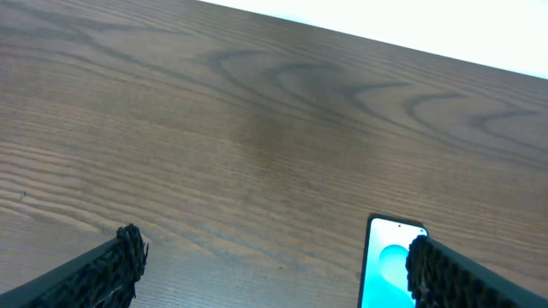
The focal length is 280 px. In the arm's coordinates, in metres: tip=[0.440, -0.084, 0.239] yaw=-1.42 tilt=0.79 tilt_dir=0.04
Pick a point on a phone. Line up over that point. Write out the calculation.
Phone: at (392, 232)
Spot straight below the gripper: (251, 249)
Gap right in the image ≈ 0.172 m
Gap up in the image ≈ 0.020 m
Image right, in the arm's axes = (cos(yaw), sin(yaw)) = (cos(-1.42), sin(-1.42)) = (0.150, -0.989)
Image up, in the arm's axes = (-sin(yaw), cos(yaw)) = (0.989, 0.150)
Move = gap right * image right + gap up * image up = 0.172 * (0.150, -0.989) + 0.020 * (0.989, 0.150) = (0.046, -0.167) m
Goal = tip + move = (0.440, -0.084) + (0.046, -0.167) = (0.486, -0.251) m
Distance to move = sqrt(0.046^2 + (-0.167)^2) = 0.173 m
Lined up before moving (within 0.02 m)? 0.173 >= 0.02, so no
